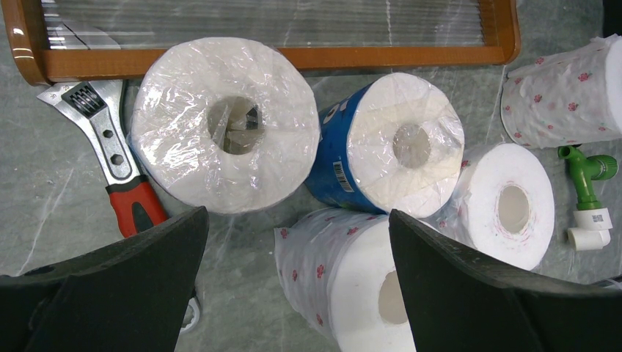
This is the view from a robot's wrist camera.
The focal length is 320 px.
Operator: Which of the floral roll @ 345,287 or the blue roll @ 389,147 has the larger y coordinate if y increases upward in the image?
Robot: The blue roll
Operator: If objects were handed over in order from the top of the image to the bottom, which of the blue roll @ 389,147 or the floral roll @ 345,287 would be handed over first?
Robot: The blue roll
